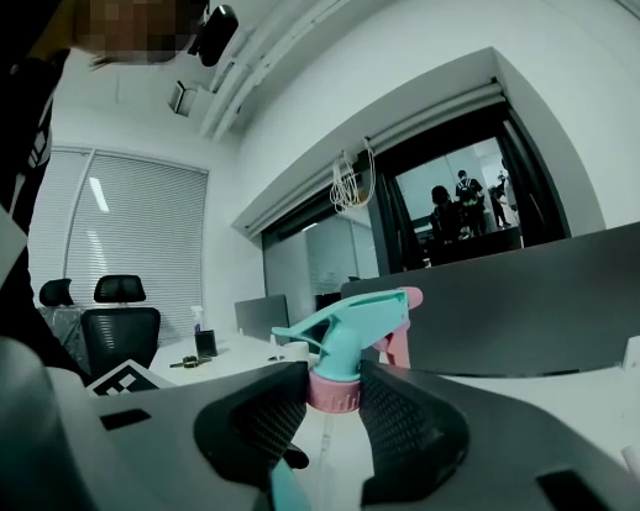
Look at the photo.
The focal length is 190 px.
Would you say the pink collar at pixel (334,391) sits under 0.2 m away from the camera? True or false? True.
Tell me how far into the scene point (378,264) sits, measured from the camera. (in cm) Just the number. 85.4
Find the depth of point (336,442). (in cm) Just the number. 19.5
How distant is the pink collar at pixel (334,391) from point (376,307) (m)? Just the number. 0.053
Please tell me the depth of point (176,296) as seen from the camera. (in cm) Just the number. 129.8
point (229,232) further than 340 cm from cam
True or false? False.
